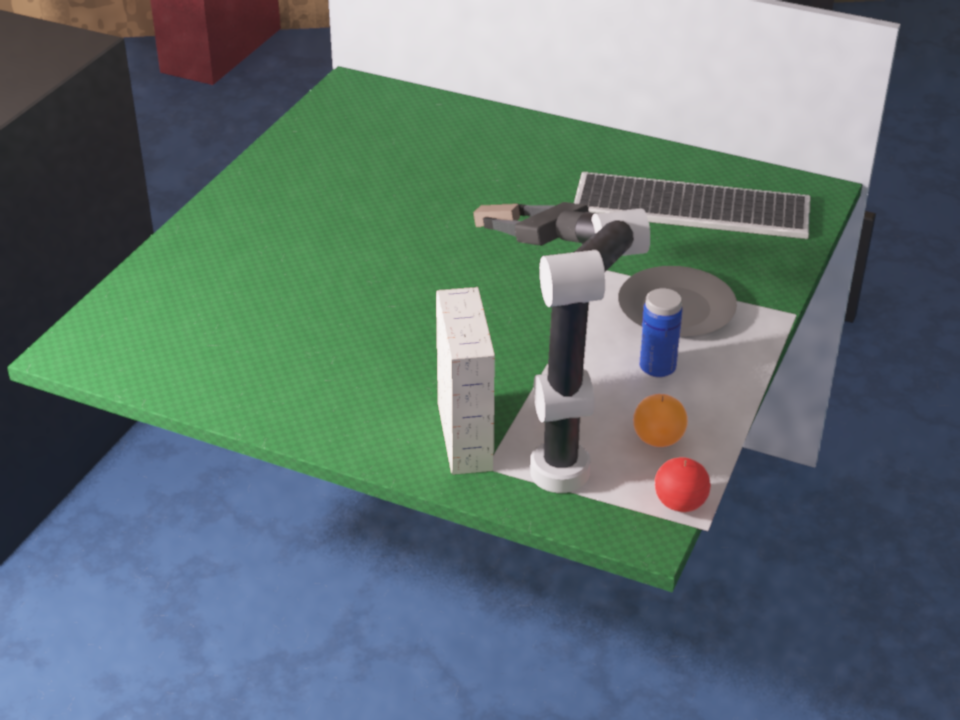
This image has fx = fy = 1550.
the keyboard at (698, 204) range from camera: 2.9 m
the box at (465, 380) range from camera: 2.2 m
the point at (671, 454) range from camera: 2.4 m
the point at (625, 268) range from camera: 2.8 m
